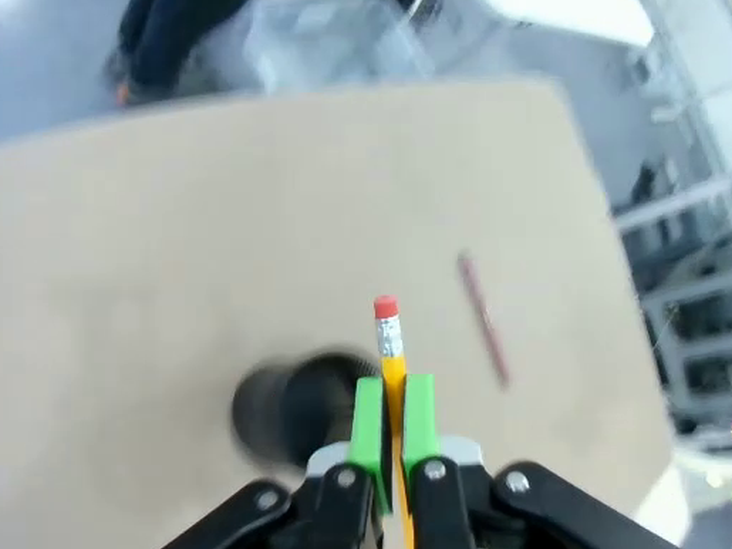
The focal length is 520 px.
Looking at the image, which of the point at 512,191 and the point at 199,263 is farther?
the point at 512,191

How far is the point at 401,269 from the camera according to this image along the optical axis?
469 millimetres

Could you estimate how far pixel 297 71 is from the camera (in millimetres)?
1518

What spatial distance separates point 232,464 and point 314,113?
0.31 m

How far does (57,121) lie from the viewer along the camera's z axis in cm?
117.0

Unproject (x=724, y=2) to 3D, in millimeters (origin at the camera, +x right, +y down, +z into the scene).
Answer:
(2526, -1949, 2664)

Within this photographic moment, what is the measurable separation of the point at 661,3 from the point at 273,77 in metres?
3.38

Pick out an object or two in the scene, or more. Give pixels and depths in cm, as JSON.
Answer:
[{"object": "blurred pen holder", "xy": [287, 404], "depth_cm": 29.1}, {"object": "pencil", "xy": [390, 347], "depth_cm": 14.5}]

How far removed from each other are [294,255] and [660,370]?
8.076 feet

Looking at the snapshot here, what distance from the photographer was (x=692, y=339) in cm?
211.6

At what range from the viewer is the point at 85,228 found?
1.101ft

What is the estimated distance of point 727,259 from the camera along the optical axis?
2.23 metres

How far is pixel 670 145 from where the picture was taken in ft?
9.74

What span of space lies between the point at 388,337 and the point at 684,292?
2.39 meters

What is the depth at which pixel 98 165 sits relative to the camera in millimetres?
347

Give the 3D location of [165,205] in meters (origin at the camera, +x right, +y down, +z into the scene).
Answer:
(-0.152, -0.052, 0.370)

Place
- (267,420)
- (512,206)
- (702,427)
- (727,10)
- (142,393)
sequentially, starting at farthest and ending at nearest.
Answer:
(727,10), (702,427), (512,206), (142,393), (267,420)

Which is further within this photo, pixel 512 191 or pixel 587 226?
pixel 587 226
